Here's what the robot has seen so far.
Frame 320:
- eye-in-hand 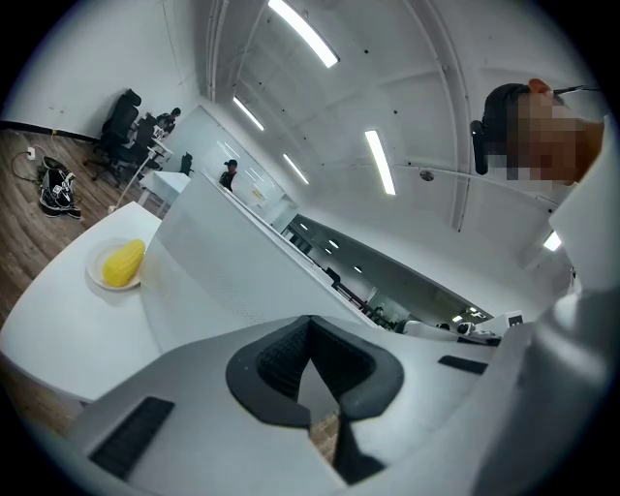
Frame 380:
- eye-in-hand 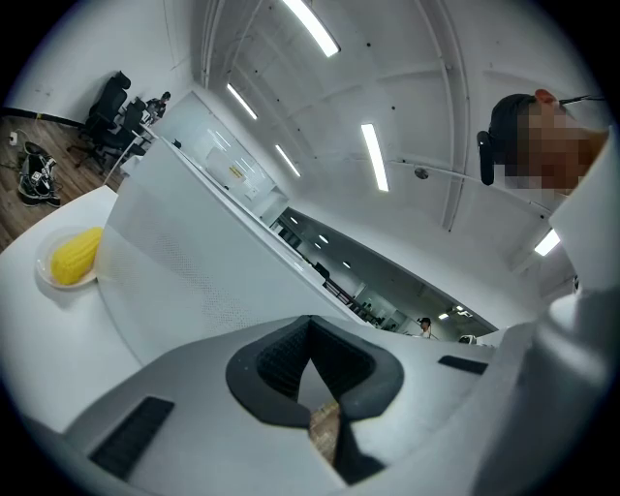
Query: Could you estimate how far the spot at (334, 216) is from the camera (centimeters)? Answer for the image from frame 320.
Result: 476 cm
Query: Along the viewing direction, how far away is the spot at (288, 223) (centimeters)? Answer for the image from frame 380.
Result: 583 cm
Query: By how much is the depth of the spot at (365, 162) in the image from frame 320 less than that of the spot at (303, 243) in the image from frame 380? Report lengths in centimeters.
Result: 254 cm
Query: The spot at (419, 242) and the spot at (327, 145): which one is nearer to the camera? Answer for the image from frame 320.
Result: The spot at (419, 242)
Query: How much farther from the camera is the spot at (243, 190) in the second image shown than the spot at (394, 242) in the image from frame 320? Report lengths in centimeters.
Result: 157 cm
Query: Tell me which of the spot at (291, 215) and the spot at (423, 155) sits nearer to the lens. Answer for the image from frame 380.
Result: The spot at (423, 155)
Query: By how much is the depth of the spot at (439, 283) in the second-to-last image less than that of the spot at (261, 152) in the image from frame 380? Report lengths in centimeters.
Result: 242 cm
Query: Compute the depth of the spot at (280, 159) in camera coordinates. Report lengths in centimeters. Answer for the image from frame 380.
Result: 516 cm
